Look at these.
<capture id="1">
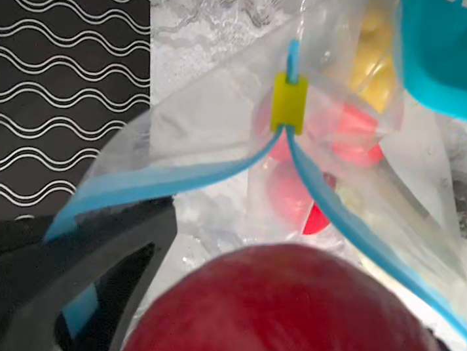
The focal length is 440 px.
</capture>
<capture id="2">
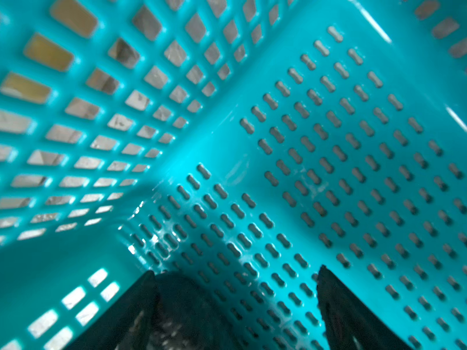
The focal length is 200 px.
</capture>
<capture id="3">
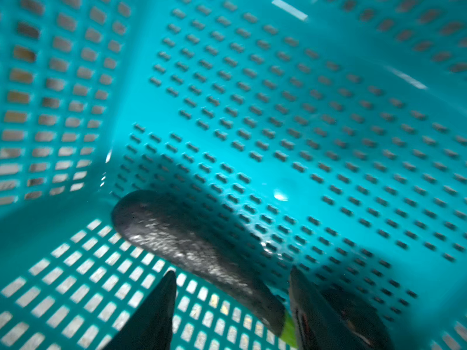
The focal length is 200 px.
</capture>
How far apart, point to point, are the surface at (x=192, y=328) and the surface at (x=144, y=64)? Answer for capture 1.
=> About 26.9 inches.
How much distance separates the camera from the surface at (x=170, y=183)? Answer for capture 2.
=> The camera is 5.1 inches from the surface at (x=170, y=183).
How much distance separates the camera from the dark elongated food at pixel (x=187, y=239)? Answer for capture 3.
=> The depth is 5.6 inches.
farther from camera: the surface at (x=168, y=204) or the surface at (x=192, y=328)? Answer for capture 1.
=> The surface at (x=168, y=204), I'd say.
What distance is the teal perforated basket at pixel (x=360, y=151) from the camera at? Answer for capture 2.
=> It's about 4.3 inches away.
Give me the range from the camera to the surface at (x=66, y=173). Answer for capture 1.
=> Its depth is about 25.4 inches.
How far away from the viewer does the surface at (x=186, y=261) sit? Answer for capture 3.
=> I'd say 5.7 inches.
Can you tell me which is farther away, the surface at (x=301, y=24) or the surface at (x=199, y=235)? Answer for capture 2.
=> The surface at (x=199, y=235) is further.
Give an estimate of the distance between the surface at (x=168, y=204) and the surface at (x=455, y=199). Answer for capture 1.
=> About 8.2 inches apart.
